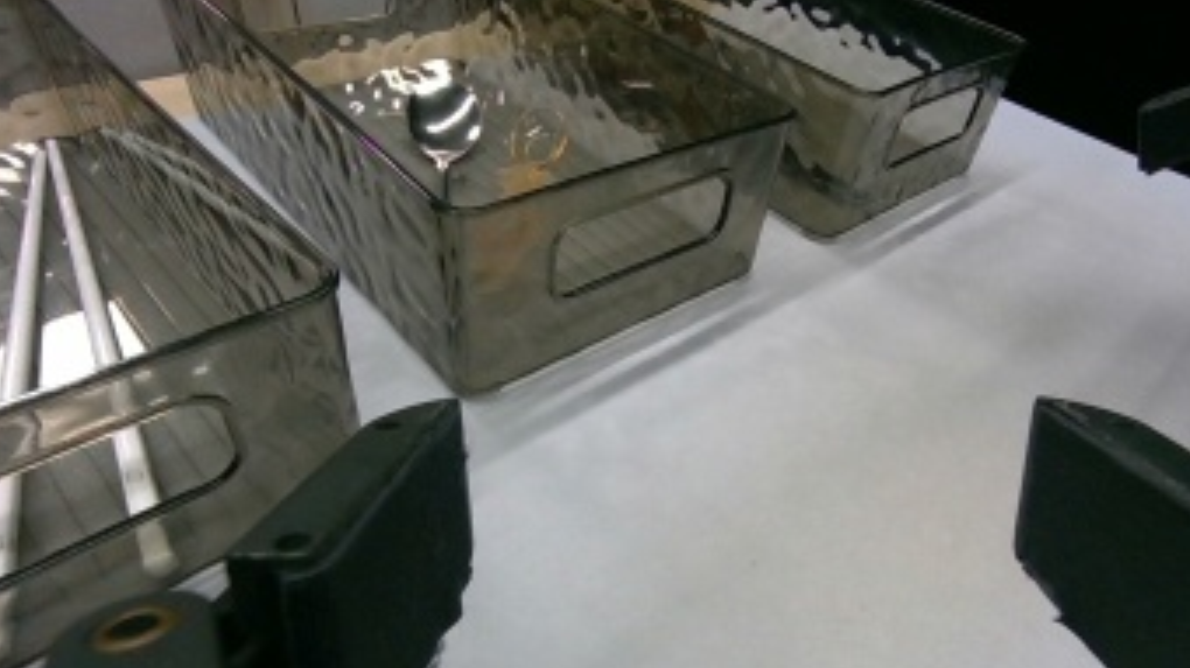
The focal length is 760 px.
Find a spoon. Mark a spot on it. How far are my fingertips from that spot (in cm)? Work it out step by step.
Where the fingertips would meet: pixel (750, 439), depth ≈ 11.4 cm
Spoon: pixel (446, 124), depth ≈ 36.9 cm
Forward = object depth - fingertip depth = 36.9 - 11.4 = 25.5 cm
Right of the fingertips ≈ -12.6 cm
Down from the fingertips ≈ -13.7 cm
Total distance = √(forward² + right² + down²) = √(25.5² + (-12.6)² + (-13.7)²) = 31.6 cm
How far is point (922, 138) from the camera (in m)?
0.392
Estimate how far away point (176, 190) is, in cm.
25.1
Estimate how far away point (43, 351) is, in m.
0.247
